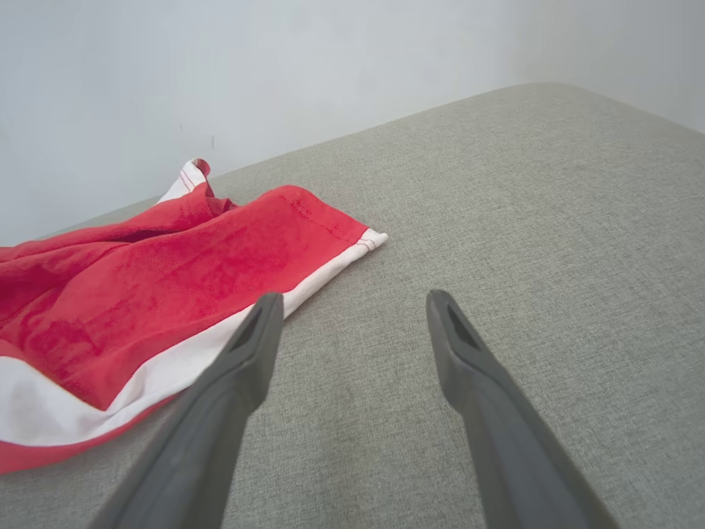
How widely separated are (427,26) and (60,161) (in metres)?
0.58

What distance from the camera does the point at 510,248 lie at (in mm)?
207

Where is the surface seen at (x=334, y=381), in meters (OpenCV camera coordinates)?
(-0.009, 0.057, 0.171)

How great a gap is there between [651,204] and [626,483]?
0.555 ft

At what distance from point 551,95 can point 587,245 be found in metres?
0.27

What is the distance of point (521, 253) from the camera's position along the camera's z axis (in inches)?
7.97

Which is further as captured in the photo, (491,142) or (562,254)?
(491,142)

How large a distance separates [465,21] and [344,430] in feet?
1.89

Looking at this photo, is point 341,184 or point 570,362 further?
point 341,184

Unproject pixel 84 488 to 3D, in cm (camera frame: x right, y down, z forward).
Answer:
(-12.8, 10.7, 16.2)

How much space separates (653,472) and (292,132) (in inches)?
22.77

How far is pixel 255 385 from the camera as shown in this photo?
0.09 meters

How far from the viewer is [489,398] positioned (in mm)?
70

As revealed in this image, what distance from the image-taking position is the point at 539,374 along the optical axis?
15.0cm

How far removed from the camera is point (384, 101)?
567mm

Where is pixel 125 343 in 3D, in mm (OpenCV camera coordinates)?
(-128, 45, 202)

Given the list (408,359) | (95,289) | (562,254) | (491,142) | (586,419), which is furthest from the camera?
(491,142)

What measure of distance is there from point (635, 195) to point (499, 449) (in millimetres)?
230

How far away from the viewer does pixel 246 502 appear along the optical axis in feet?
0.46

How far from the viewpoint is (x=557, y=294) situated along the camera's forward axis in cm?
17.7

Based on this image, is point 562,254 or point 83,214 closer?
point 562,254

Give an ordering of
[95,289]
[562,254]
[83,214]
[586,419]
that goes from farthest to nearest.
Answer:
[83,214] → [95,289] → [562,254] → [586,419]

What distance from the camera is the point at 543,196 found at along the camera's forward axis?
0.24 meters
